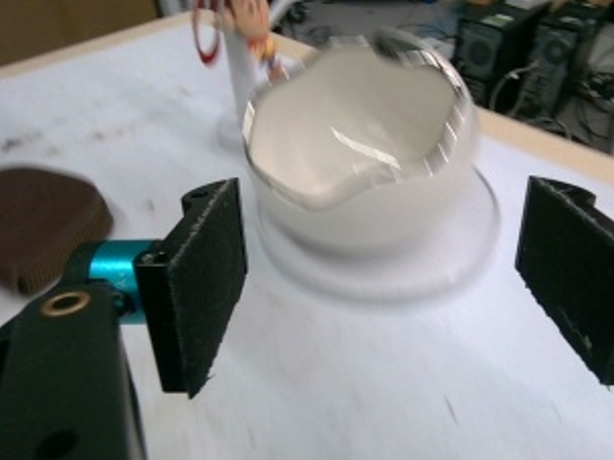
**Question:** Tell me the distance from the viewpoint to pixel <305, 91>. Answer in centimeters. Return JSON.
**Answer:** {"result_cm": 27.7}

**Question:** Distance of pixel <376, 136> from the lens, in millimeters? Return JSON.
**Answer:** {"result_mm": 268}

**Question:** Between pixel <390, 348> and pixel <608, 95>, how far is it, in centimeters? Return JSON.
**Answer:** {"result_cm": 188.4}

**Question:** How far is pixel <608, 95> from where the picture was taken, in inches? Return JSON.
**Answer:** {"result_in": 63.6}

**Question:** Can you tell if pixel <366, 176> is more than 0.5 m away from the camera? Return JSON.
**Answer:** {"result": false}

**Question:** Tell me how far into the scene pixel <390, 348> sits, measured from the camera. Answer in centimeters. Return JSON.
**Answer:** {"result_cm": 23.6}

